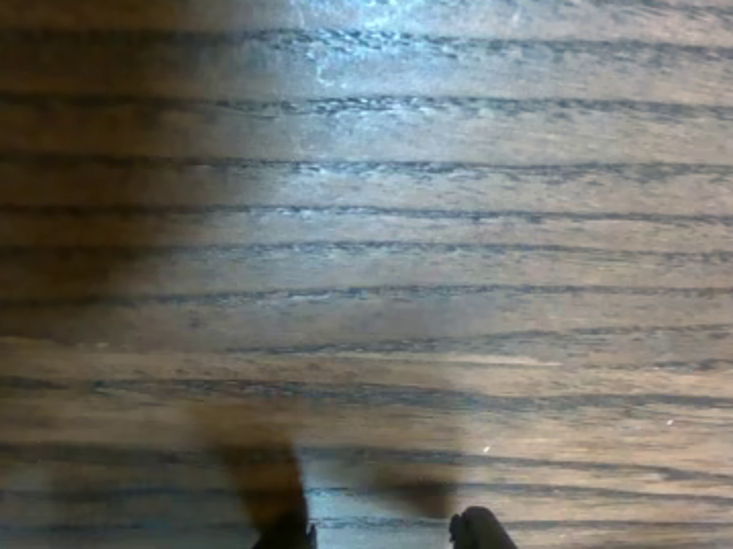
**Checking: how far is the spot at pixel [264, 476] from my camera right now in centimeters? A rough figure will do.**
9 cm

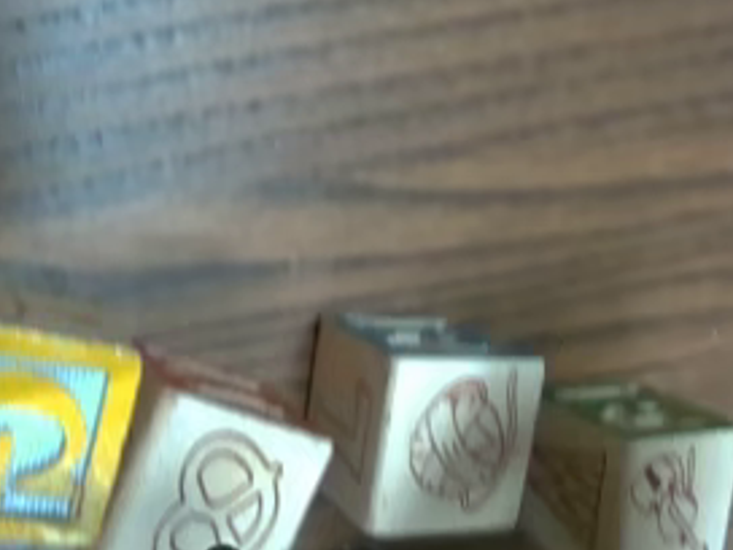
**Checking: how far is the spot at pixel [171, 20] from my camera right now in centimeters? A rough figure will do.**
14 cm

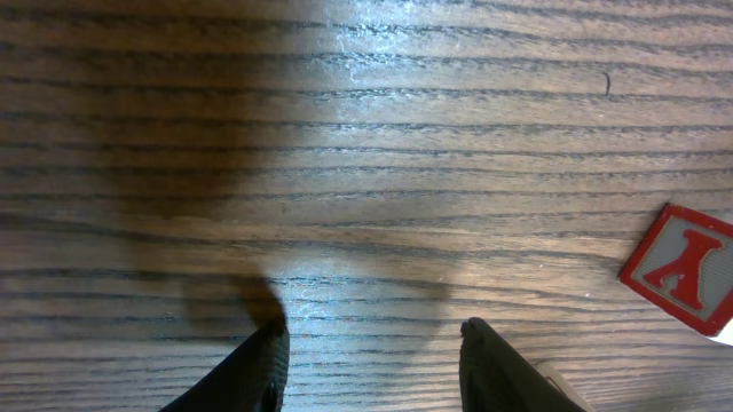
**Checking: how far is the spot at pixel [584, 101] from my camera right now in centimeters? A rough figure will do.**
9 cm

